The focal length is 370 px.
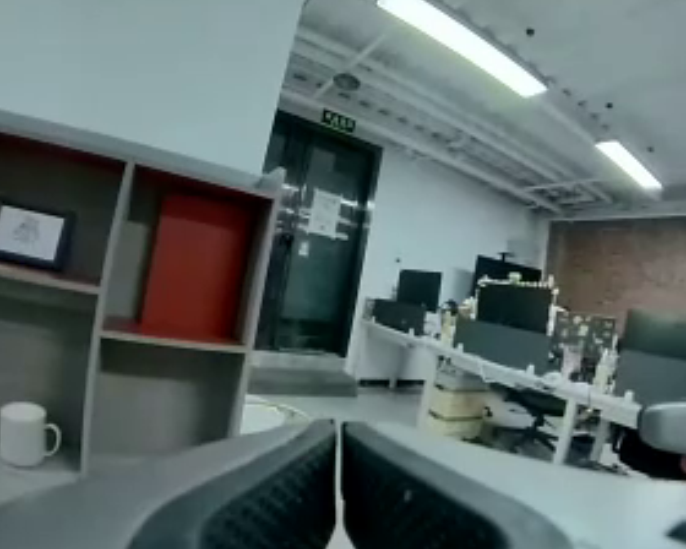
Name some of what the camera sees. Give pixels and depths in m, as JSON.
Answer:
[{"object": "upright red block", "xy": [199, 263], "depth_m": 0.682}, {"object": "white mug", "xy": [28, 430], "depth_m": 0.499}]

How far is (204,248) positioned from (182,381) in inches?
10.95

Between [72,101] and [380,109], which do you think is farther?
[380,109]

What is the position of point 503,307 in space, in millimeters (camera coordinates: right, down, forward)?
(1104, 239, 2448)

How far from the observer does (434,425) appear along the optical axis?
2.864 metres

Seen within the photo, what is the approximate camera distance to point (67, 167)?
57.7 cm

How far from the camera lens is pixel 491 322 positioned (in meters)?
2.520

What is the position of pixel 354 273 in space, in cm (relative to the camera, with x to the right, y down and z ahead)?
(11.9, -1.1, 399.8)

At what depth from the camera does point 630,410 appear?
1.514 metres

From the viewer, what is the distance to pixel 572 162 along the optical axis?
12.022 ft

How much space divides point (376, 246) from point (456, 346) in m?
1.590

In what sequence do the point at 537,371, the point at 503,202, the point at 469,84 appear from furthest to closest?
the point at 503,202
the point at 469,84
the point at 537,371

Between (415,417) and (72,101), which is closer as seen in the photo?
(72,101)

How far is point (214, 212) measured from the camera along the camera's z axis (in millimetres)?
686

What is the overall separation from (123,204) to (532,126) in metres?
3.607

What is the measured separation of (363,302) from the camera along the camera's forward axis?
3958 mm

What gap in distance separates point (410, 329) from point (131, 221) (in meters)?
2.980

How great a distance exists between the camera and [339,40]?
2.451m
